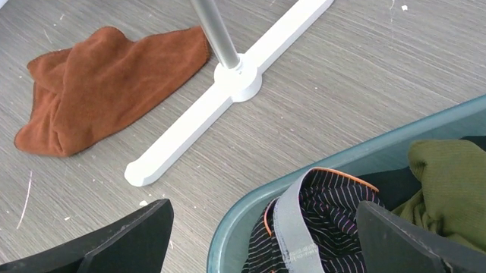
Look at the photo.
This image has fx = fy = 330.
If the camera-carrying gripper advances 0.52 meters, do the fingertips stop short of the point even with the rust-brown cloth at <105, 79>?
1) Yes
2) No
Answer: 2)
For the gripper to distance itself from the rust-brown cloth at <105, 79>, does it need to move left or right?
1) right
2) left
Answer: 1)
